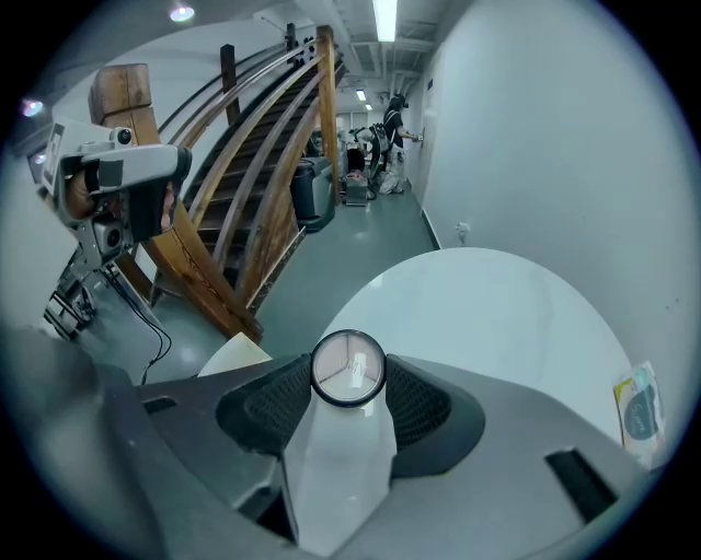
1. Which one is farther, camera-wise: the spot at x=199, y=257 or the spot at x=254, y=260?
spot at x=254, y=260
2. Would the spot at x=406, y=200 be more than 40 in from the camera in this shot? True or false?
True
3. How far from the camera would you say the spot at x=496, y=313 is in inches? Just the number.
6.1
